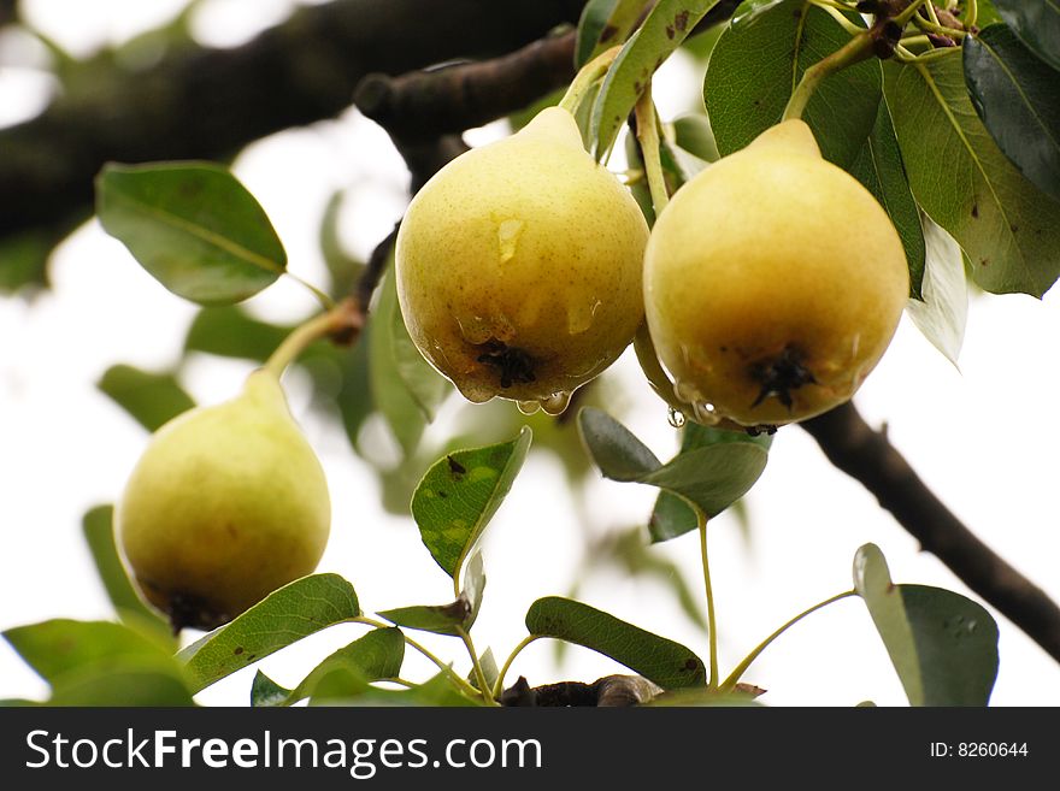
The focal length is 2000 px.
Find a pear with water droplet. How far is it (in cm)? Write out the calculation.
Position in the image: (772, 284)
Endpoints: (741, 424), (806, 125)
Size in pixels = sqrt((806 - 741)^2 + (424 - 125)^2) = 306 px
Physical size: about 7.0 cm
Distance from the camera = focal length * physical size / size in pixels = 2000 * 7.0 / 306 = 45.8 cm
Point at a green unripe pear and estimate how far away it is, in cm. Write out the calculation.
Position in the image: (522, 266)
Endpoints: (500, 396), (551, 107)
Size in pixels = sqrt((551 - 500)^2 + (396 - 107)^2) = 293 px
Physical size: about 7.1 cm
Distance from the camera = focal length * physical size / size in pixels = 2000 * 7.1 / 293 = 48.5 cm
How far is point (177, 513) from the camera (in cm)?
65.8
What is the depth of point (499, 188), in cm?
48.3
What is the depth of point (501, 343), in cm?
49.1
